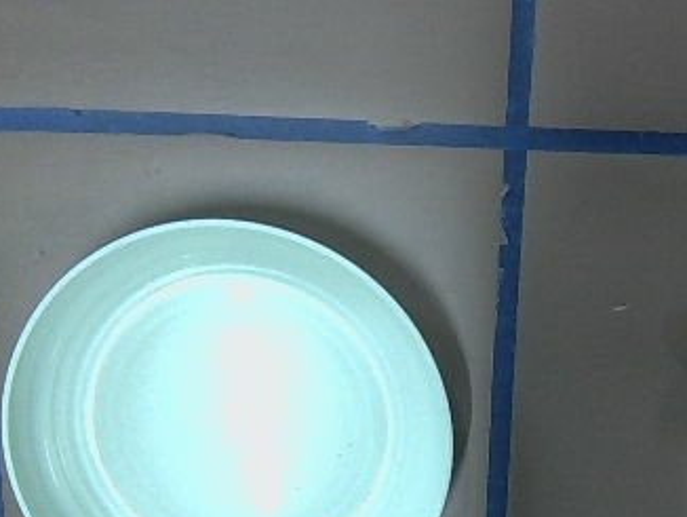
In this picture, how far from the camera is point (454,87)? around 16.6 in
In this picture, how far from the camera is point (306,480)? around 18.0 in
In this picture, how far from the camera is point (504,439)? around 17.6 in
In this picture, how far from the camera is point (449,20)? around 16.4 in
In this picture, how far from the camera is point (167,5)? around 17.0 in
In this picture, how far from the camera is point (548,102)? around 16.4 in
